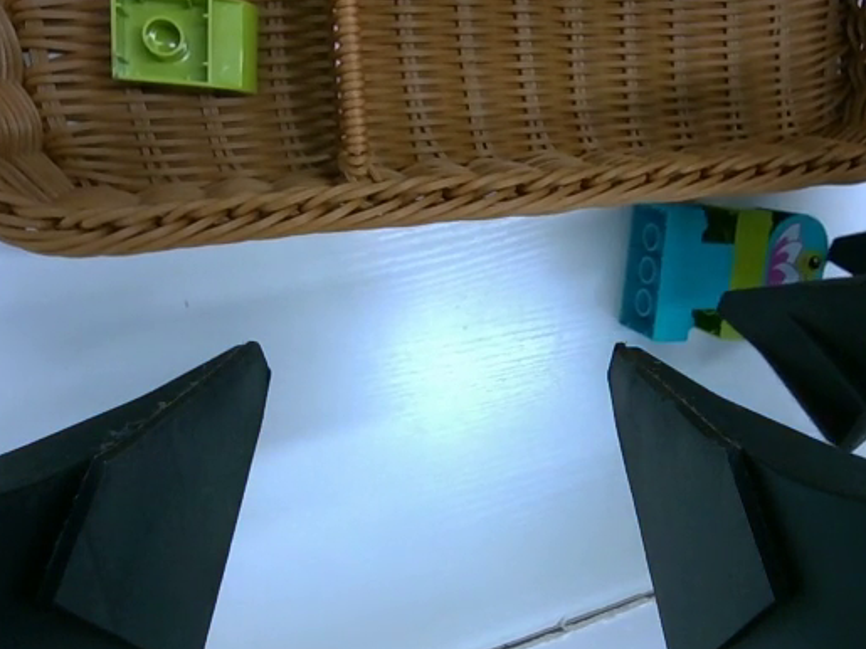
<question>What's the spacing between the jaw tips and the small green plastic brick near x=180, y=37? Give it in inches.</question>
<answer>6.3 in</answer>
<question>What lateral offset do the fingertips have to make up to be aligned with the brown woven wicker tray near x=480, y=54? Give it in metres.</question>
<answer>right by 0.014 m</answer>
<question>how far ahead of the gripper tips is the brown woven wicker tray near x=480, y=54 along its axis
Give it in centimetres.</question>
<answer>17.3 cm</answer>
